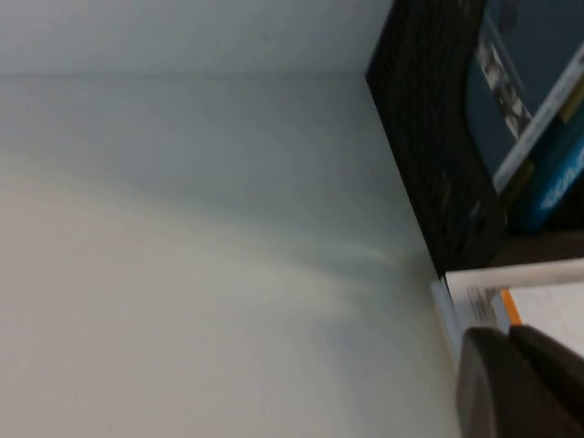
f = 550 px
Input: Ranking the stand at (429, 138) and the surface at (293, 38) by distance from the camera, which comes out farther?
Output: Farther: the surface at (293, 38)
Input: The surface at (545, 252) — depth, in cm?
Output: Somewhere near 39.1 centimetres.
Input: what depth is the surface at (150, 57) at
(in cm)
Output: Around 52.4 centimetres.
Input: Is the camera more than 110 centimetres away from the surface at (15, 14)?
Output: no
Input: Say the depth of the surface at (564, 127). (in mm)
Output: That's 329 millimetres.
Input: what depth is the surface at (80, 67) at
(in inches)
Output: Somewhere near 20.5 inches.
